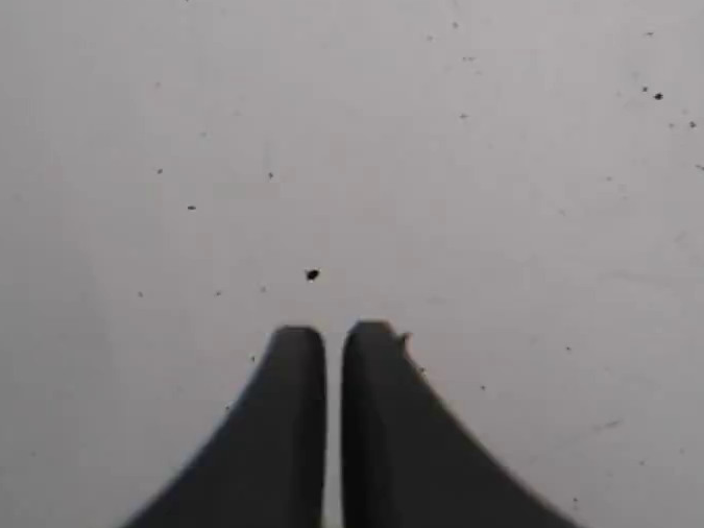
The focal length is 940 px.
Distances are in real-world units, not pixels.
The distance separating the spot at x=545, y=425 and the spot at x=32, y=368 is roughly 119 mm.
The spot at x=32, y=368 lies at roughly 204 mm from the camera.
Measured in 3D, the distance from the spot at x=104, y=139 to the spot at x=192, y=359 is 52 mm.
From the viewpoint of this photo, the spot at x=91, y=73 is 191 mm away.
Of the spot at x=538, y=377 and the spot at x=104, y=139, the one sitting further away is the spot at x=538, y=377.
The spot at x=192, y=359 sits 211 mm from the camera.
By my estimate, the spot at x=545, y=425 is 231 mm from the camera.
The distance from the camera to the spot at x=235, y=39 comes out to 195 mm.
